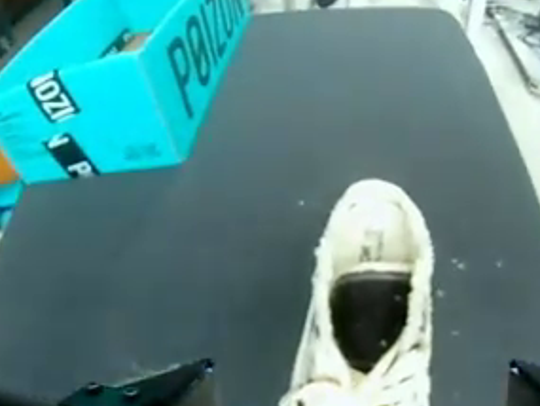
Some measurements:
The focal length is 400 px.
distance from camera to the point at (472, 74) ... 20 inches
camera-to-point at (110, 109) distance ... 16 inches
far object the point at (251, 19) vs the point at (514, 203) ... the point at (251, 19)
